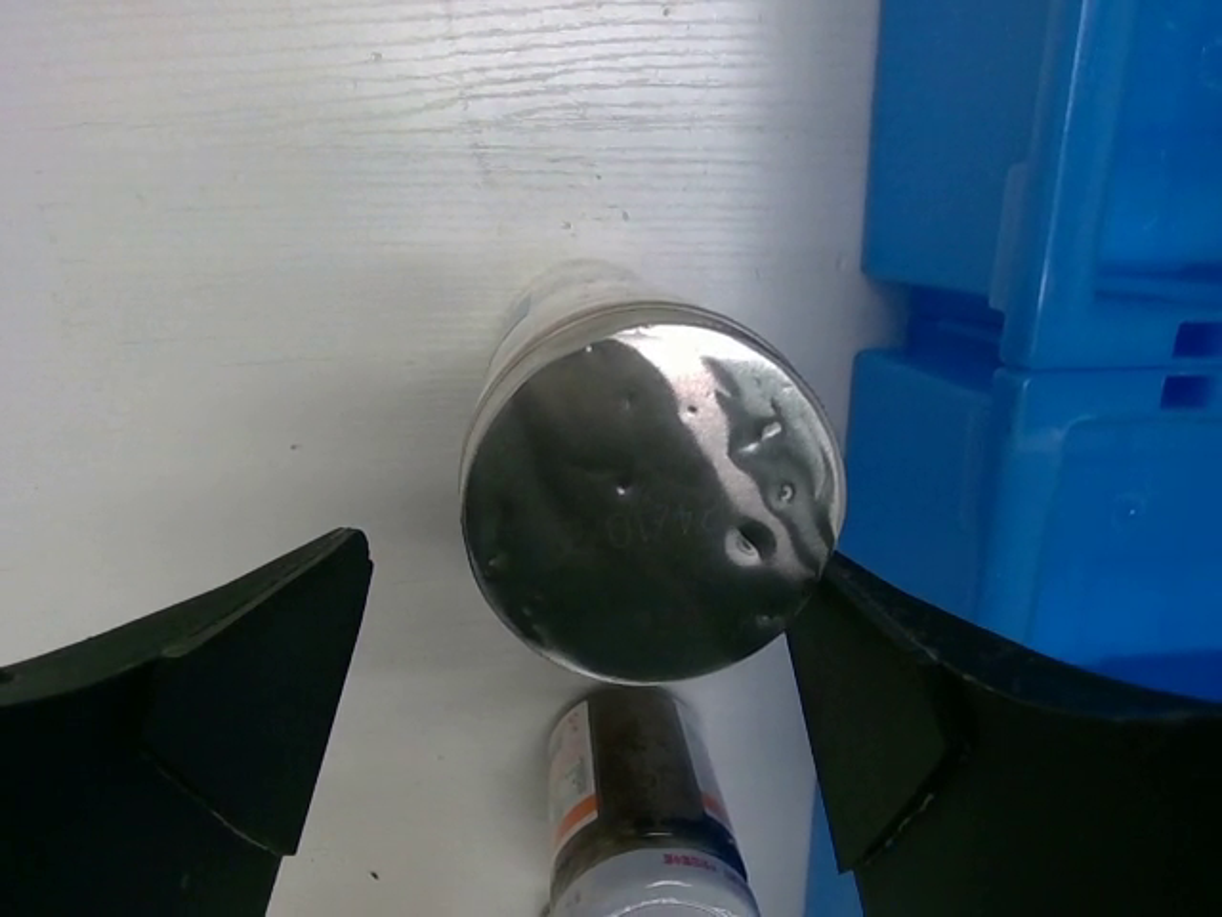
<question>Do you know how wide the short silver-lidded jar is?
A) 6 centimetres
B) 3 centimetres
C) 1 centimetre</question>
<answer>A) 6 centimetres</answer>
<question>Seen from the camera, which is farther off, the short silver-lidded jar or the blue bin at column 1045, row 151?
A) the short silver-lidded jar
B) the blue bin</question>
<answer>B) the blue bin</answer>
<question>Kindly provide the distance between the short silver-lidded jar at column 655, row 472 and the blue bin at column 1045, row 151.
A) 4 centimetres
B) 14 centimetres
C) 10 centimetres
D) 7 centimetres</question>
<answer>C) 10 centimetres</answer>
